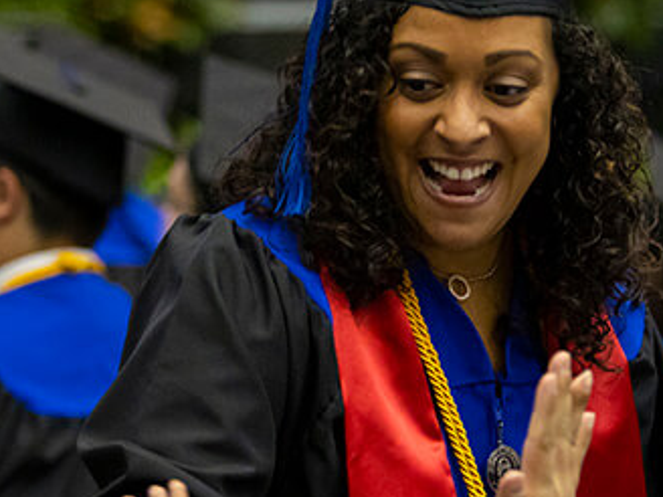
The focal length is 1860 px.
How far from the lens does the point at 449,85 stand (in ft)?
7.75

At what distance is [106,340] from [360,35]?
1668 mm

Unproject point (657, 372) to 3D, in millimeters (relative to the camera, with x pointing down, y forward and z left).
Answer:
(167, 2489, -440)

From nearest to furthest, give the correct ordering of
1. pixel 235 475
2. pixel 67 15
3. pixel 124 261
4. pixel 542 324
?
1. pixel 235 475
2. pixel 542 324
3. pixel 124 261
4. pixel 67 15

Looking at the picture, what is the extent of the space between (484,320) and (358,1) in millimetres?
450

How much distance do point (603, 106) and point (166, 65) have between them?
672 centimetres

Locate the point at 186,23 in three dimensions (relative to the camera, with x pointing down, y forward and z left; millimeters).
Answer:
(-1077, 8966, 690)

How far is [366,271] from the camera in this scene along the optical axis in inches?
90.8

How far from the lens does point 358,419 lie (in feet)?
7.29

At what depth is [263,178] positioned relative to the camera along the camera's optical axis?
8.04ft

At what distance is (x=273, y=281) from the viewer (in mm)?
2258

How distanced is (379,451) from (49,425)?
1.74 metres

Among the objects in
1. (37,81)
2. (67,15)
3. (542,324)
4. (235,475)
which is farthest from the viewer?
(67,15)

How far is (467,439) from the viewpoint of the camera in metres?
2.32

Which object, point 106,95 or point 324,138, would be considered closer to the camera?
point 324,138

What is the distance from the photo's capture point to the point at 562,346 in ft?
7.96

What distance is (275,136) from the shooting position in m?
2.48

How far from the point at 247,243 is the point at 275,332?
13 centimetres

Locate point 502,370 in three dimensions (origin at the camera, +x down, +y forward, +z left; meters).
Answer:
(0.16, 2.42, -0.22)

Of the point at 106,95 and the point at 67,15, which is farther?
the point at 67,15

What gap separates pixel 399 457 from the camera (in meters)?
2.22

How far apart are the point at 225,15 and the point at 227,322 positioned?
24.2 feet

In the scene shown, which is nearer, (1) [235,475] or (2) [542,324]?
(1) [235,475]
